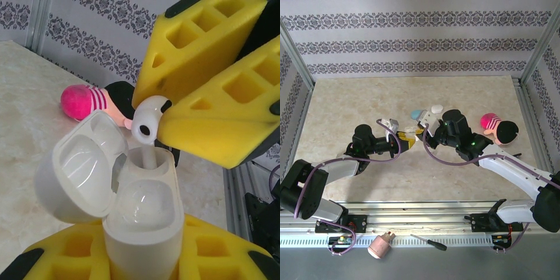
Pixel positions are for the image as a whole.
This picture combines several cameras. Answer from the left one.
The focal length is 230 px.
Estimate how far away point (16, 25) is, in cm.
66.1
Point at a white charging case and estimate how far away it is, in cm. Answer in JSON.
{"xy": [144, 224], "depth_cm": 5.9}
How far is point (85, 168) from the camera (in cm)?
6.6
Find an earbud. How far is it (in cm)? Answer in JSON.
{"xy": [148, 120], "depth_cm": 8.1}
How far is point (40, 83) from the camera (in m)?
0.55
